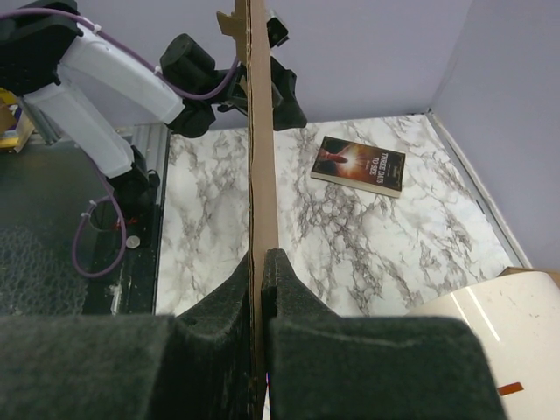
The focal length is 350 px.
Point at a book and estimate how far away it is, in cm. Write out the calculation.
Pixel: (362, 166)
Edges: (317, 155), (402, 176)
Apparent size = √((402 - 317)² + (176 - 155)²) = 88 px
True size ≈ 20.7 cm
Depth = focal length · true size / apparent size = 350 · 20.7 / 88 = 82.3 cm
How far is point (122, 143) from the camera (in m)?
0.614
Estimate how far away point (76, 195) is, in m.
0.780
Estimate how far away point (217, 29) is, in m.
0.750
